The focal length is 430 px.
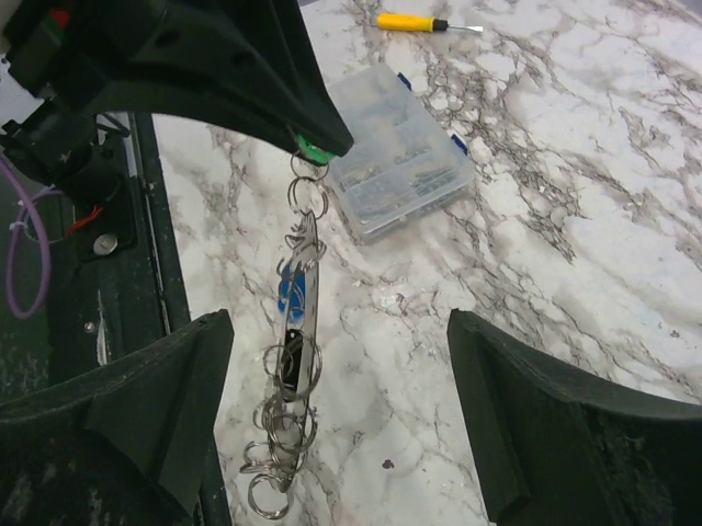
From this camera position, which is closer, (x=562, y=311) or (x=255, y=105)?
(x=255, y=105)

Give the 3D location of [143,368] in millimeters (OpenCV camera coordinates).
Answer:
(-46, 22, 93)

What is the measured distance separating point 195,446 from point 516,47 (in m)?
0.620

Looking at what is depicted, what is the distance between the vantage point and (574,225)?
43.7 cm

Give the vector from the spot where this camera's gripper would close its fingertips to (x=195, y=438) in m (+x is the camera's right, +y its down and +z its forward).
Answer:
(-0.037, 0.027, -0.034)

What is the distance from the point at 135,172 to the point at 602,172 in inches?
22.41

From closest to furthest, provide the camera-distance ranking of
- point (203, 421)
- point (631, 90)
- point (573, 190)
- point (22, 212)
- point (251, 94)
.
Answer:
point (203, 421) < point (251, 94) < point (573, 190) < point (631, 90) < point (22, 212)

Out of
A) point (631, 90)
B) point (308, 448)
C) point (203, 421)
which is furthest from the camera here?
point (631, 90)

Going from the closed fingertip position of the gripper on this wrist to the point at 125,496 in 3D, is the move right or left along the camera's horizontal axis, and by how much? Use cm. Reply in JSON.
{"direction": "left", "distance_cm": 3.8}

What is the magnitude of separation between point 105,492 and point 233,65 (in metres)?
0.136

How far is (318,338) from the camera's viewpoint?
421mm

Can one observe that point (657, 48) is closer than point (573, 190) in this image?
No

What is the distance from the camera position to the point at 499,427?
3.76 inches

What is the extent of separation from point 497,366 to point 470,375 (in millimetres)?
25

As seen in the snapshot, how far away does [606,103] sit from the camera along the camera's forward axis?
0.503 meters

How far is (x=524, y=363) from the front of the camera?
0.304ft

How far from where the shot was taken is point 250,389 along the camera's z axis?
0.408 meters

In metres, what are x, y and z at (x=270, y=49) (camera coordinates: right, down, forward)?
(-0.036, -0.092, 0.182)

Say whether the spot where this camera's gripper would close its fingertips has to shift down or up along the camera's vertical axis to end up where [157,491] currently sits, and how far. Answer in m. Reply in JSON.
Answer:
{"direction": "down", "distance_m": 0.030}

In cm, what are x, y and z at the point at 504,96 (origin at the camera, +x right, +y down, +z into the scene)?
(18.5, -21.0, 52.9)

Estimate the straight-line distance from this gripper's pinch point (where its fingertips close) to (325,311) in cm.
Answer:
28.6

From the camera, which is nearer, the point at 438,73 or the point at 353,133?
the point at 353,133

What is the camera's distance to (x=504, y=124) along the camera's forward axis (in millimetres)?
509

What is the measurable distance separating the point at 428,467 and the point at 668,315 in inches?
10.08

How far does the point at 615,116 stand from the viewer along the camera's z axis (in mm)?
492

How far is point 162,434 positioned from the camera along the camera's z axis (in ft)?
0.315

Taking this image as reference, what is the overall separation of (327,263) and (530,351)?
0.364m
